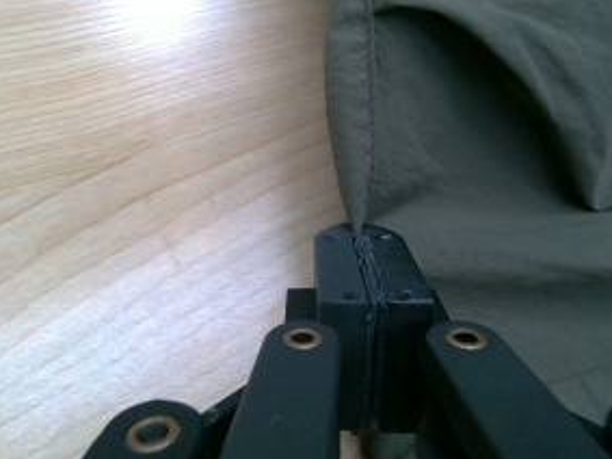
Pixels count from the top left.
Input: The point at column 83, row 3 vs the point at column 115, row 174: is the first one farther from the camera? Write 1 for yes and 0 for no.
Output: 1
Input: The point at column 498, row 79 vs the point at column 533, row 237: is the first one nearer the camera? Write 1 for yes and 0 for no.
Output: 0
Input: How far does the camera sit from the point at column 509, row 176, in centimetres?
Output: 14.5 cm
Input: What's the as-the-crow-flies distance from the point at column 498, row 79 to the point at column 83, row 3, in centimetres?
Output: 14.1 cm
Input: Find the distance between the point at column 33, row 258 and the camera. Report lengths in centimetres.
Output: 11.8 cm
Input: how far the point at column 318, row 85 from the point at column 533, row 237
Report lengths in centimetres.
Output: 8.3 cm
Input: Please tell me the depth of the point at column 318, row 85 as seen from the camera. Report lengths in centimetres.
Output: 15.9 cm
